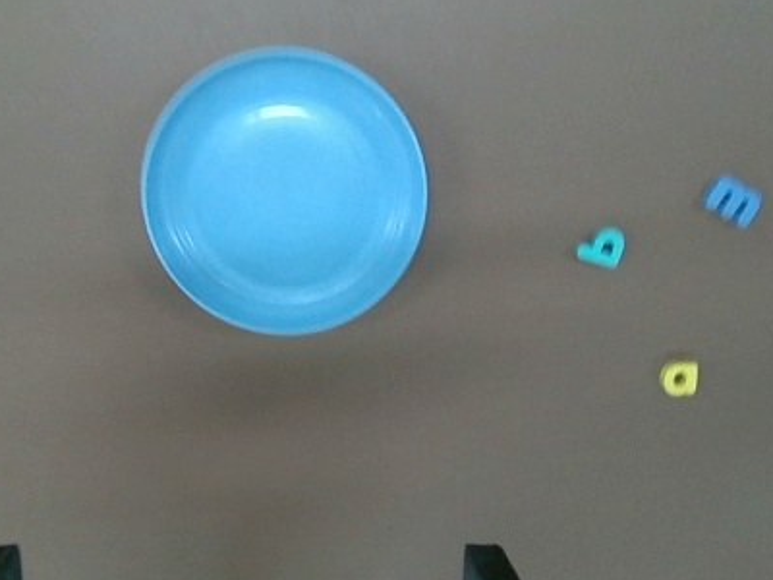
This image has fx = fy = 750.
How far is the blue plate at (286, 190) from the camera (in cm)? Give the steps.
Physical span ≈ 19.8 cm
Opposite edges: (285, 49), (285, 335)
Apparent span = 335 - 49 = 286 px
Distance from the camera = focal length × physical span / apparent span = 750 × 19.8 / 286 = 51.9 cm
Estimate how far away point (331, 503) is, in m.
0.60
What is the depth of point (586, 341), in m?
0.56
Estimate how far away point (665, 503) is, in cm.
59.4
